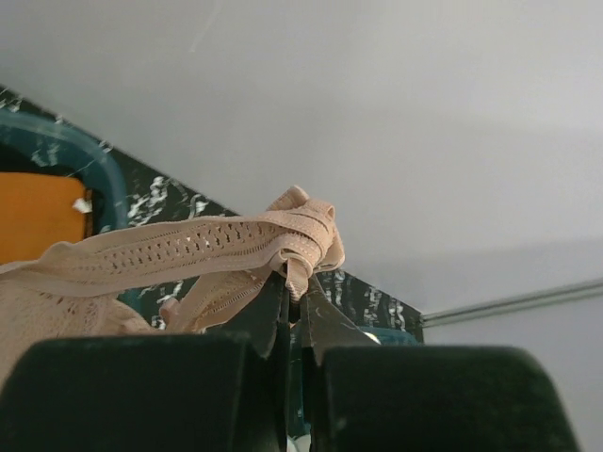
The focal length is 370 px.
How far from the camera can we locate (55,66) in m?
0.44

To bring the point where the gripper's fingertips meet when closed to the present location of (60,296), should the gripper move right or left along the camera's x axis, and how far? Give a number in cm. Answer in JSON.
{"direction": "left", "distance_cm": 9.7}

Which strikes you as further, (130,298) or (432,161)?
(432,161)

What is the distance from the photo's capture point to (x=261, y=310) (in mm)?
98

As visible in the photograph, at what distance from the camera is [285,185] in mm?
612

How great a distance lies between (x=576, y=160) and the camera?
0.52m

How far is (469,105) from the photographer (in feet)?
1.47

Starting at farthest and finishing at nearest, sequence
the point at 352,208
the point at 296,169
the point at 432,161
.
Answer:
the point at 352,208 > the point at 296,169 > the point at 432,161

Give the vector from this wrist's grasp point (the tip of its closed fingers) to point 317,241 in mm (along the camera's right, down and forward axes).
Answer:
(7, -15, -23)

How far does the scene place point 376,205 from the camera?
64.5 centimetres

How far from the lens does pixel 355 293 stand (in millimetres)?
885

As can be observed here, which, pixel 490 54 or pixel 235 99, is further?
pixel 235 99

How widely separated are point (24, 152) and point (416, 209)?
585 mm

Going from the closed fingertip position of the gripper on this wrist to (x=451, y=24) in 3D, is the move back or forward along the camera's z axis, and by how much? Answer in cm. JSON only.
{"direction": "forward", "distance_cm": 21.4}

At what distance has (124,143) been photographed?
1.811 feet

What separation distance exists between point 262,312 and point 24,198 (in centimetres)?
38.4

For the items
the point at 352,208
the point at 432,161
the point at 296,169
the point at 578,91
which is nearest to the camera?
the point at 578,91

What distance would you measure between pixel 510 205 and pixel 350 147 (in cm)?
30.9

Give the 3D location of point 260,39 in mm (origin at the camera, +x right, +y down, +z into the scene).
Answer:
(-46, -205, 392)

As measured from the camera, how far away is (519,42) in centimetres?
37.6

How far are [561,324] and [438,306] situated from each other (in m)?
0.29

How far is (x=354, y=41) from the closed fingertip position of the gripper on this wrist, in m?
0.33

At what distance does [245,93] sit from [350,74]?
0.13 metres

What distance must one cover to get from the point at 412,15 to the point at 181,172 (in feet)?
1.34

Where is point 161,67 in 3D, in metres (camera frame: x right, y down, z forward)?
(-0.167, -0.192, 0.432)

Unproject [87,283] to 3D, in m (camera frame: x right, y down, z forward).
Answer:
(-0.087, 0.022, 0.148)

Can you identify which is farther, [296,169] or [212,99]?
[296,169]
